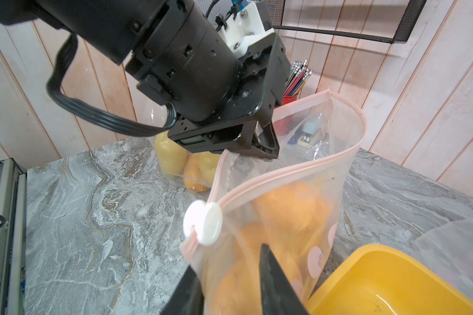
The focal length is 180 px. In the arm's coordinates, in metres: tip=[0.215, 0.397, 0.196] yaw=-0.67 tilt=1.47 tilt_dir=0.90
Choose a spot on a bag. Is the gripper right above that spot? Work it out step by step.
Bag: at (189, 170)
Where the gripper would land: below the picture
Error right in the picture ≈ -0.079 m
Error up in the picture ≈ 0.205 m
Picture right, in the arm's axes = (cos(yaw), sin(yaw)) = (cos(-0.67), sin(-0.67)) = (0.784, -0.621)
Picture up, in the arm's axes = (-sin(yaw), cos(yaw)) = (0.621, 0.784)
Move = error right * picture right + error up * picture up = -0.079 * (0.784, -0.621) + 0.205 * (0.621, 0.784) = (0.065, 0.210) m
Goal = tip + move = (0.215, 0.397) + (0.065, 0.210) = (0.280, 0.607) m
Distance to move = sqrt(0.065^2 + 0.210^2) = 0.220 m
Lined up (within 0.02 m)? 0.220 >= 0.02, so no
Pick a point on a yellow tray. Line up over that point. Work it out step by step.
Yellow tray: at (380, 284)
Where the gripper would land: below the picture
Error right in the picture ≈ 0.191 m
Error up in the picture ≈ 0.062 m
Picture right, in the arm's axes = (cos(yaw), sin(yaw)) = (cos(-0.67), sin(-0.67)) = (0.784, -0.621)
Picture up, in the arm's axes = (-sin(yaw), cos(yaw)) = (0.621, 0.784)
Move = error right * picture right + error up * picture up = 0.191 * (0.784, -0.621) + 0.062 * (0.621, 0.784) = (0.188, -0.070) m
Goal = tip + move = (0.215, 0.397) + (0.188, -0.070) = (0.403, 0.327) m
Distance to move = sqrt(0.188^2 + (-0.070)^2) = 0.201 m
Already lined up (within 0.02 m)? 0.201 >= 0.02, so no
